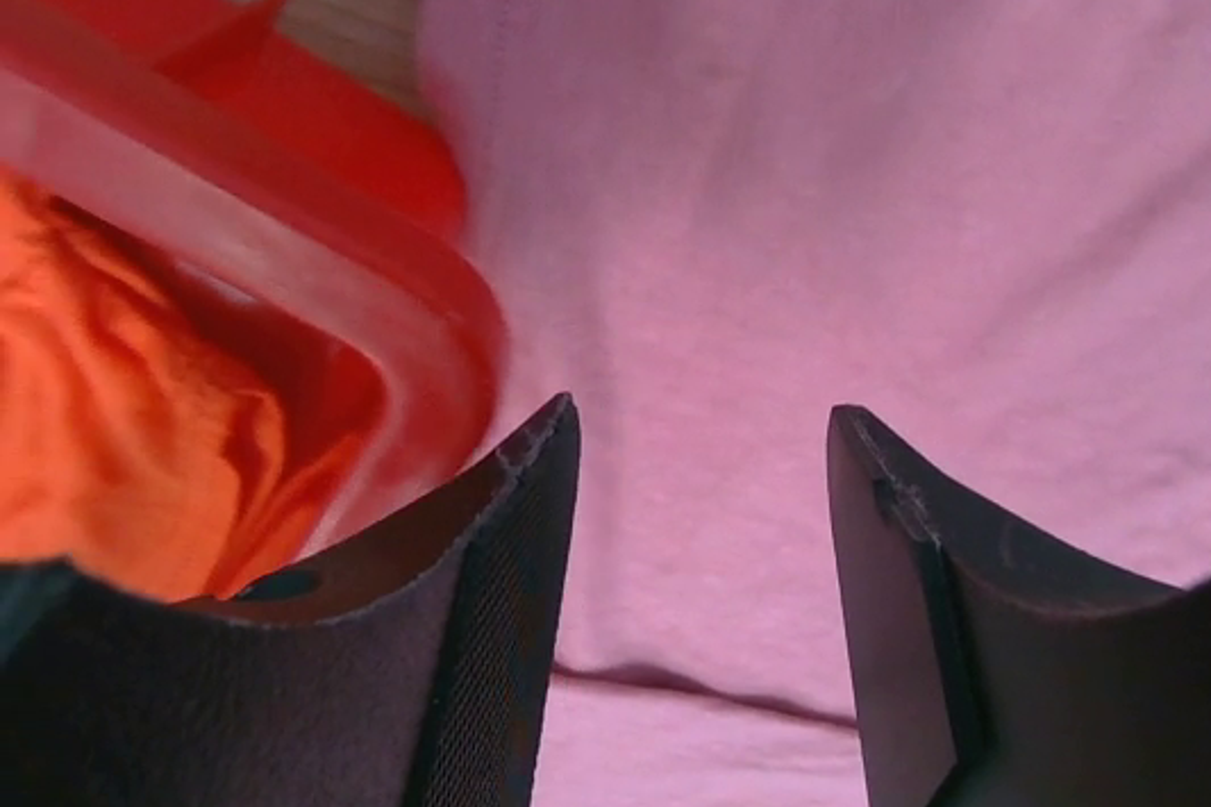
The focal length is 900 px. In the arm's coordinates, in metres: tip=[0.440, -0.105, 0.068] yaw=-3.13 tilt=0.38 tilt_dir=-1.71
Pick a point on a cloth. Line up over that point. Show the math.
Cloth: pixel (971, 98)
Spot straight below the gripper: (696, 277)
Gap right in the image ≈ 0.054 m
Gap up in the image ≈ 0.039 m
Image right, in the arm's axes = (cos(yaw), sin(yaw)) = (cos(-3.13), sin(-3.13)) = (-1.000, -0.012)
Image up, in the arm's axes = (-sin(yaw), cos(yaw)) = (0.012, -1.000)
Move = gap right × image right + gap up × image up = 0.054 × (-1.000, -0.012) + 0.039 × (0.012, -1.000) = (-0.054, -0.040) m
New position = tip + move = (0.440, -0.105) + (-0.054, -0.040) = (0.386, -0.145) m
Distance to move = √((-0.054)² + (-0.040)²) = 0.067 m
Lined up before moving (within 0.02 m)? 0.067 ≥ 0.02, so no
